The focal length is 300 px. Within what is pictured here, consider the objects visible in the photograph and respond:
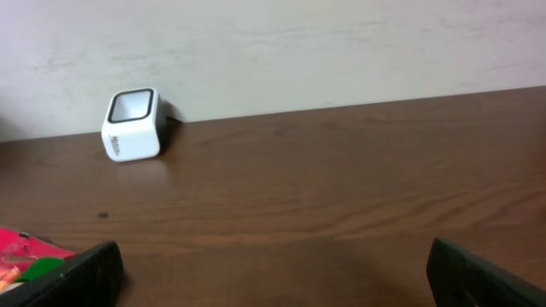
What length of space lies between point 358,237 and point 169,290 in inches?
7.62

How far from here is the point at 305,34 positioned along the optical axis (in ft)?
1.734

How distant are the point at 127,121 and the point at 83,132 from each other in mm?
215

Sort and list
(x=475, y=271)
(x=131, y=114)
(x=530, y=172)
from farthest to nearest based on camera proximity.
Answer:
1. (x=131, y=114)
2. (x=530, y=172)
3. (x=475, y=271)

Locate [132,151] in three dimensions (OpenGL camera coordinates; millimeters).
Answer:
(-230, 4, -493)

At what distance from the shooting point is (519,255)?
275 mm

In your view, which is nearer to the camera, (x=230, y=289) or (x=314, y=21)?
(x=230, y=289)

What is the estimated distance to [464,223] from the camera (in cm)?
31.6

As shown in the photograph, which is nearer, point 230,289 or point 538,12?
point 230,289

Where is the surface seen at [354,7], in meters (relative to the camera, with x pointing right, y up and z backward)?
(0.135, 0.243, -0.507)

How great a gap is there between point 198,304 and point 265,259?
0.245 feet

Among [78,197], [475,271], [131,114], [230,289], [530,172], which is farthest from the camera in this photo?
[131,114]

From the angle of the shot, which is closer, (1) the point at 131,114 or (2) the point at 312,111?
(1) the point at 131,114

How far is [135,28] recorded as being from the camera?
1.717ft

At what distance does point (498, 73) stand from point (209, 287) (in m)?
0.624

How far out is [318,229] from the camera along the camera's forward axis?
1.083 ft

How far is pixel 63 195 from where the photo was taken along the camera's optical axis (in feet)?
1.457

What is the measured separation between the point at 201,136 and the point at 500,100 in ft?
1.819

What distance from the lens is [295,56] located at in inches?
21.61

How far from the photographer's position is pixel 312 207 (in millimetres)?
363

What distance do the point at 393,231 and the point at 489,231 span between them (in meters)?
0.092

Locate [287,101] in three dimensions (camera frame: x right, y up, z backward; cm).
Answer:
(2.7, 10.1, -59.5)

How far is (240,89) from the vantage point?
0.582 m
